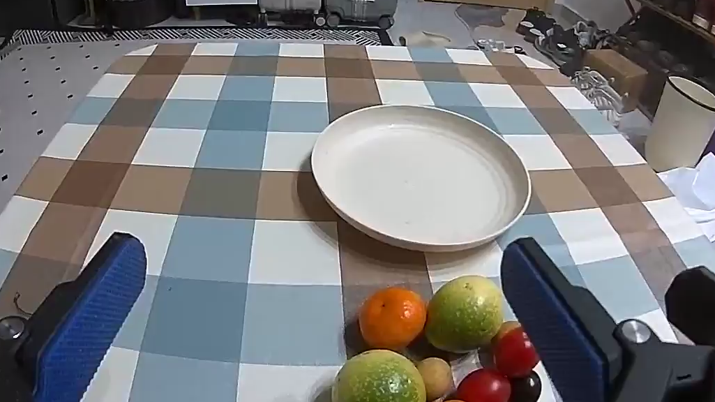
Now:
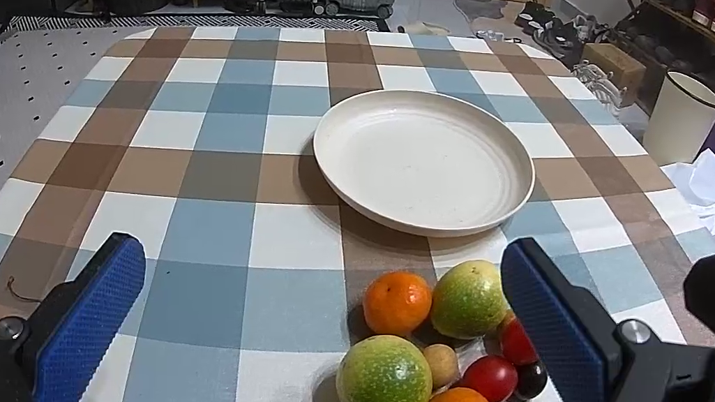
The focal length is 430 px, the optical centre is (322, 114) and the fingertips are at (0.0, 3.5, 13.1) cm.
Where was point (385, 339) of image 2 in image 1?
[379, 353]
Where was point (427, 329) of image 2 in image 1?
[422, 343]
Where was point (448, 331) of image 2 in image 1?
[442, 344]
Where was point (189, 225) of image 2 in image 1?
[190, 242]
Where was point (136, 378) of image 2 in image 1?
[139, 392]
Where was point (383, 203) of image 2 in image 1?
[380, 219]
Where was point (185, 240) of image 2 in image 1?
[186, 257]
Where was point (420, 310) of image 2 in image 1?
[415, 325]
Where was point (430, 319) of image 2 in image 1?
[425, 334]
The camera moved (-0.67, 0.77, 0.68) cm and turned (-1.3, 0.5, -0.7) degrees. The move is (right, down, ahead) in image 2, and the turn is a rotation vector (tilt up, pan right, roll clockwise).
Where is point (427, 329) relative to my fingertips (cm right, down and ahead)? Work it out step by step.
In image 1: (422, 343)
Lens distortion: significant, but it mostly cancels in the depth
With the camera's turn undone = (422, 343) rotated by (1.3, -0.5, 0.7) degrees = (414, 331)
Shift in x = 414 - 427 = -13 px
Pixels from centre = 414 - 322 = 92 px
Depth = (focal length * move right - pixels from centre * move ahead) / shift = (430 * (-0.67) - 92 * 0.68) / (-13) = (-288.1 - 62.56) / (-13) = -350.66 / (-13) = 27.0 cm
Right of the camera ≈ 7.5 cm
Down from the camera ≈ 15.1 cm
From the fingertips = (right, down, depth) - fingertips = (7.5, 15.1, 27.0) - (0.0, 3.5, 13.1) = (7.5, 11.6, 13.9) cm
Would closing now pinch that exact spot? no
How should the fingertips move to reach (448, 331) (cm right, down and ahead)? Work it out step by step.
In image 1: (442, 344)
Lens distortion: significant, but it mostly cancels in the depth
With the camera's turn undone = (442, 344) rotated by (1.3, -0.5, 0.7) degrees = (434, 332)
Shift in x = 434 - 448 = -14 px
Pixels from centre = 434 - 322 = 112 px
Depth = (focal length * move right - pixels from centre * move ahead) / shift = (430 * (-0.67) - 112 * 0.68) / (-14) = (-288.1 - 76.16) / (-14) = -364.26 / (-14) = 26.0 cm
Right of the camera ≈ 8.7 cm
Down from the camera ≈ 14.9 cm
From the fingertips = (right, down, depth) - fingertips = (8.7, 14.9, 26.0) - (0.0, 3.5, 13.1) = (8.7, 11.4, 12.9) cm
Would closing now pinch that exact spot? no
